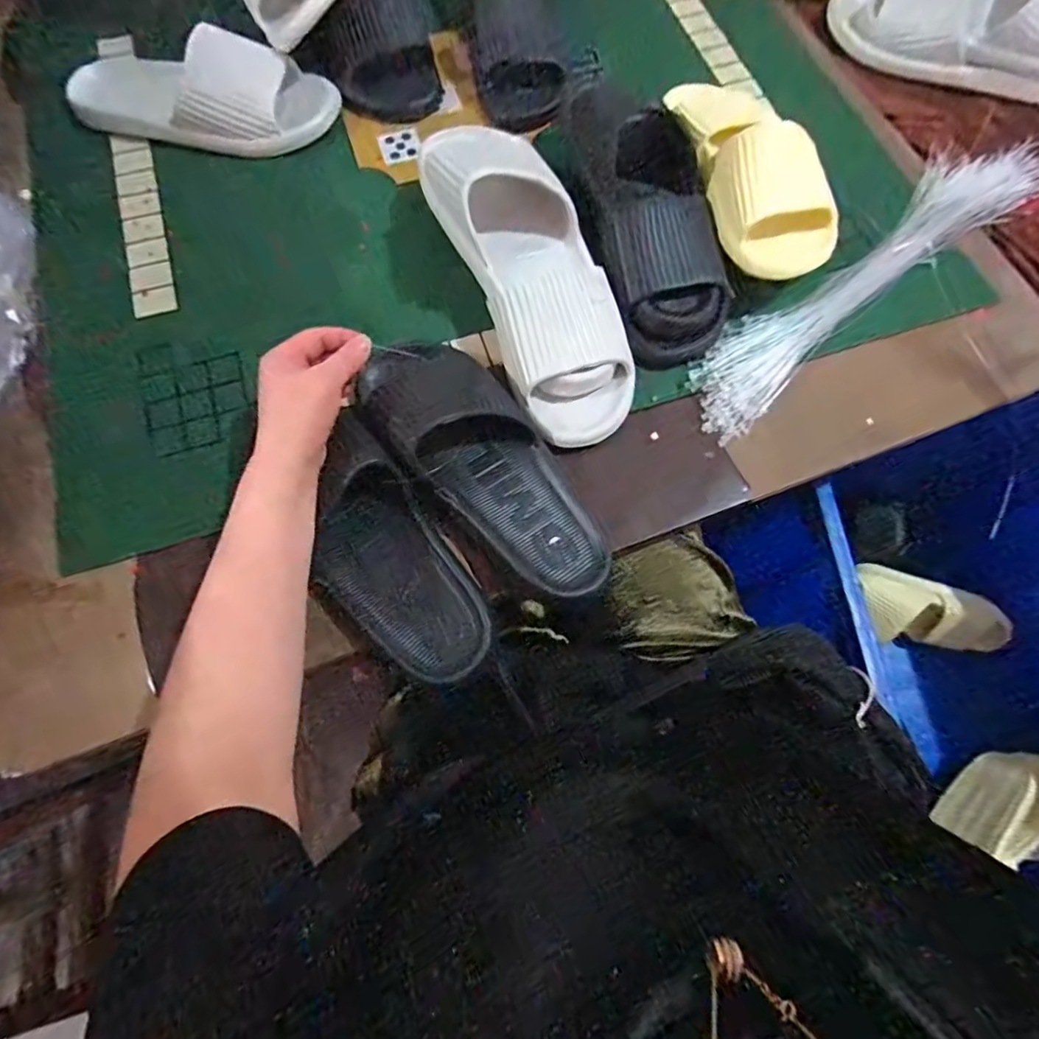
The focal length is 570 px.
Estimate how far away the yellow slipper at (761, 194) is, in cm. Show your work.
Edge pixels: (707, 83), (787, 280)
Actual size across the line of sight ≈ 19.9 cm
Size in pixels = sqrt((787 - 707)^2 + (280 - 83)^2) = 213 px
Depth = focal length * actual size / size in pixels = 570 * 19.9 / 213 = 53.3 cm
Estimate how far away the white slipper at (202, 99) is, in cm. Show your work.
Edge pixels: (78, 68), (340, 115)
Actual size across the line of sight ≈ 27.0 cm
Size in pixels = sqrt((340 - 78)^2 + (115 - 68)^2) = 266 px
Depth = focal length * actual size / size in pixels = 570 * 27.0 / 266 = 57.9 cm
